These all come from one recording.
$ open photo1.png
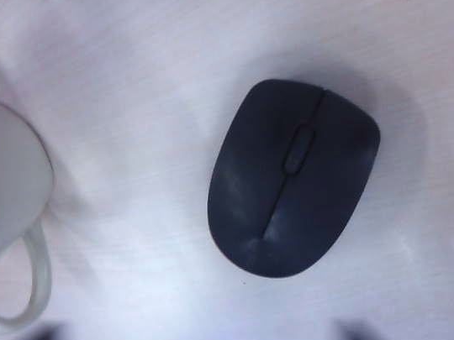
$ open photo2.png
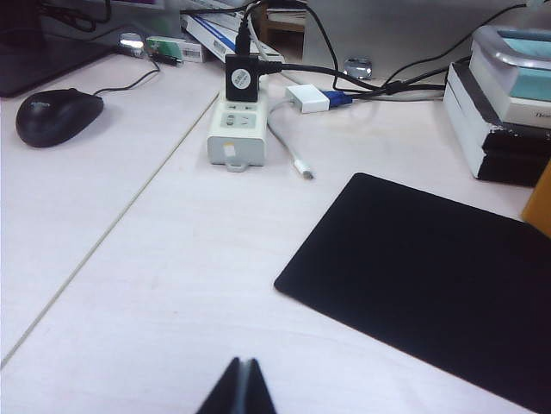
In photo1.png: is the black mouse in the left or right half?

right

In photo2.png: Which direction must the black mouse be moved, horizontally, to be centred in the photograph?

right

